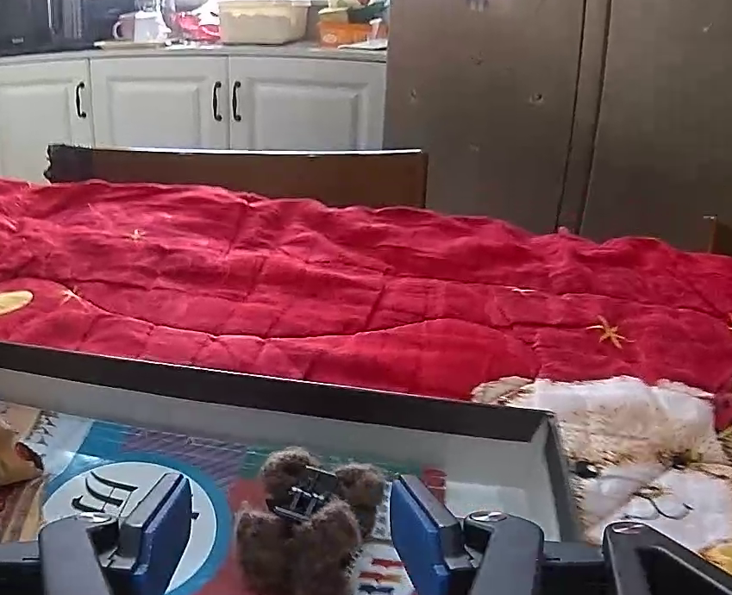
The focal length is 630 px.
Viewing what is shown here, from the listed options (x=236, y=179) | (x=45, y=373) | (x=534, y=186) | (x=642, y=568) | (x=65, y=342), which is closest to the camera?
(x=642, y=568)

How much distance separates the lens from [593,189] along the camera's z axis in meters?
1.313

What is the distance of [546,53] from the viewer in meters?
1.217

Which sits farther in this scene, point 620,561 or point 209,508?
point 209,508

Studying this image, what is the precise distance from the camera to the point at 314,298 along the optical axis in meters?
0.407

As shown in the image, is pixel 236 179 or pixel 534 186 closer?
pixel 236 179

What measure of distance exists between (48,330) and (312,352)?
0.526 feet

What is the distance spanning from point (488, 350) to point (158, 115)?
1.654 m

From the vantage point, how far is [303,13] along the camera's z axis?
178.6 cm

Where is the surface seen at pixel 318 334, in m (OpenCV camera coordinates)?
(-0.027, 0.021, 0.372)

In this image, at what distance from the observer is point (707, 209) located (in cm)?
128.3

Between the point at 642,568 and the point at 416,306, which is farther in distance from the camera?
the point at 416,306

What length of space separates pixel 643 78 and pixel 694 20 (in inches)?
7.08

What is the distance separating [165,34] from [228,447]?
1.830 m

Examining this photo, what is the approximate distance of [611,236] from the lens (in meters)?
1.342

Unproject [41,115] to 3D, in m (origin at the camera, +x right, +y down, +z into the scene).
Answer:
(-1.021, -0.602, 1.816)

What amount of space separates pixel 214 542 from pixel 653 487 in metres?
0.198

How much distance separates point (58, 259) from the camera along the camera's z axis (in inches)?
17.28

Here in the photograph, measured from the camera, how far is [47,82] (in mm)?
1761

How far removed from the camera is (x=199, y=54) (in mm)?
1680

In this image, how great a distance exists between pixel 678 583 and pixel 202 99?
1.833m

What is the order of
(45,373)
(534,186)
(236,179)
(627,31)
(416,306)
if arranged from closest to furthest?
(45,373), (416,306), (236,179), (627,31), (534,186)

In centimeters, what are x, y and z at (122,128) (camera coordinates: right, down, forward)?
(-72.1, -51.8, 179.7)
